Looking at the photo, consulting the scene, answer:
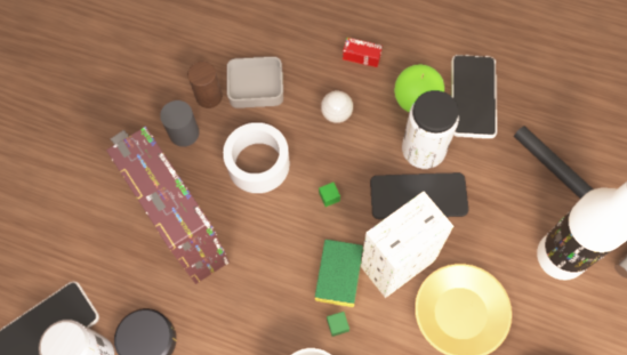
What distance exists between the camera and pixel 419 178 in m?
1.103

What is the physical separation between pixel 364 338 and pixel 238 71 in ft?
1.637

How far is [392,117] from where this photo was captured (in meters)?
1.155

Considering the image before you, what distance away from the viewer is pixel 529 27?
1.217 metres

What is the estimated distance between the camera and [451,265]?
1.032m

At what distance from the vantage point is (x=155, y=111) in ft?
3.830

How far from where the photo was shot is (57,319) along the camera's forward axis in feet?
3.369

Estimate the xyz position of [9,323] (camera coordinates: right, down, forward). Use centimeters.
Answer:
(-45.3, 21.8, 102.6)

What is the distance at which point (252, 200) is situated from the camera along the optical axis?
1103 millimetres

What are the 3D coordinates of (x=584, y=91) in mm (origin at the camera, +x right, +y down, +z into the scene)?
(455, -144, 1167)

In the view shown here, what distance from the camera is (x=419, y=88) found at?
43.07 inches

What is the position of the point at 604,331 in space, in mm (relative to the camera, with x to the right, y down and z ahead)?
(431, 228, 1013)

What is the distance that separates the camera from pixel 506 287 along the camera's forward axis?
1041mm
